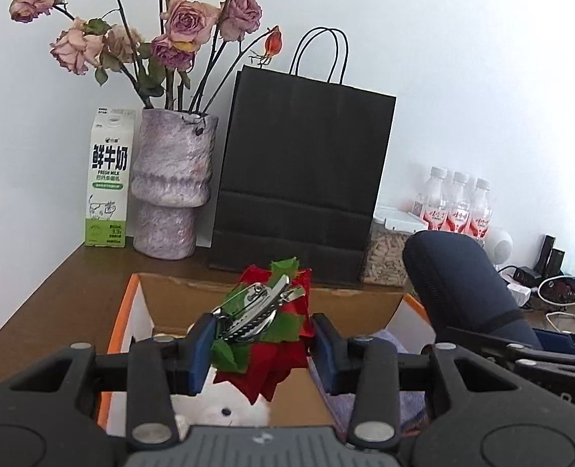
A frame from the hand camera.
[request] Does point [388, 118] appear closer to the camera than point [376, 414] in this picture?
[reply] No
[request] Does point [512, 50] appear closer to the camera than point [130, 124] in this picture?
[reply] No
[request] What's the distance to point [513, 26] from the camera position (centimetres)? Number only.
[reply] 66.1
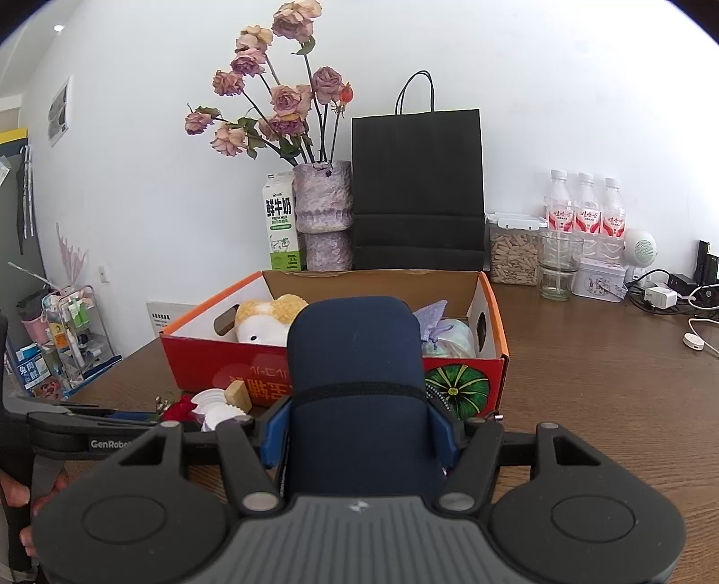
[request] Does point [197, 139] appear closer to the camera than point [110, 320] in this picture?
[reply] Yes
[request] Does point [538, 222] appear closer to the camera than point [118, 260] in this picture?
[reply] Yes
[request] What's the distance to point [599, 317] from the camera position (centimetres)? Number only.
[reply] 43.0
